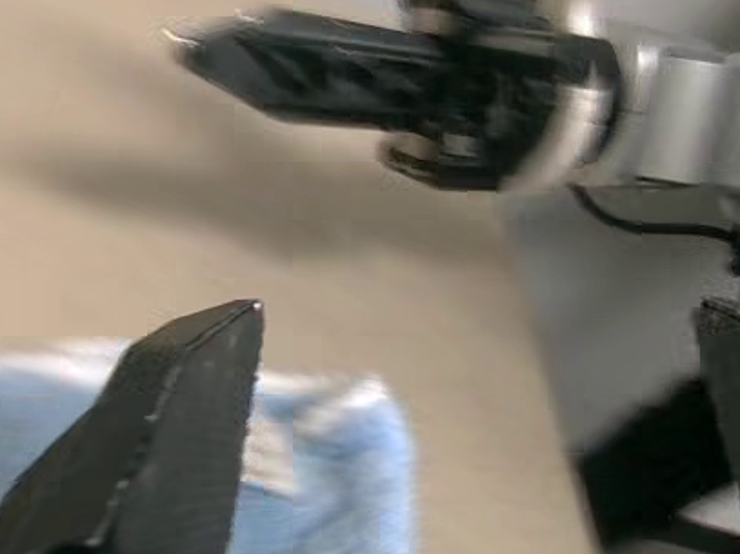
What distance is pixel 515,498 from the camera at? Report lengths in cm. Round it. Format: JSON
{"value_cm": 24}
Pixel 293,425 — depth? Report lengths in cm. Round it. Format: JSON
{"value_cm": 22}
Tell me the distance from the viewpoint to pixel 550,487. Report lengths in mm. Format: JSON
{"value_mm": 256}
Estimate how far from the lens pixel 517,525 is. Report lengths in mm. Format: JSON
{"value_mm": 236}
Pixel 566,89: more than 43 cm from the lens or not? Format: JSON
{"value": false}
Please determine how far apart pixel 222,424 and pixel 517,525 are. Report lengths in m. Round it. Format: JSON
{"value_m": 0.17}
